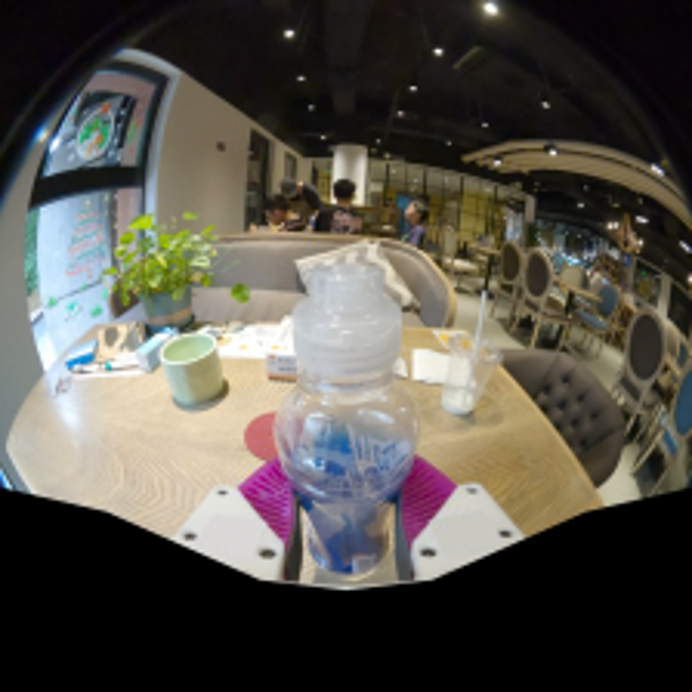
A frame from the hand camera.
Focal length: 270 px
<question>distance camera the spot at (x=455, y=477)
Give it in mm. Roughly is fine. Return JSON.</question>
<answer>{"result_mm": 291}</answer>
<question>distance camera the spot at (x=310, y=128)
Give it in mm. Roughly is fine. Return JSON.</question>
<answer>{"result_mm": 3619}</answer>
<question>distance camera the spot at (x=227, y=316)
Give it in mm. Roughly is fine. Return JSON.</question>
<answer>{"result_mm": 1199}</answer>
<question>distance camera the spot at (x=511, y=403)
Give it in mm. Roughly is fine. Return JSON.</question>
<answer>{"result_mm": 428}</answer>
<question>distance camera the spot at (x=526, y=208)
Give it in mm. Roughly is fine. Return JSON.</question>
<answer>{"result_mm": 4922}</answer>
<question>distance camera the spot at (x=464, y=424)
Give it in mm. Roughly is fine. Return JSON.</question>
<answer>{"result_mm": 379}</answer>
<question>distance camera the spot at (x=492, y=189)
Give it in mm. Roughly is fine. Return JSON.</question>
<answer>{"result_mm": 5147}</answer>
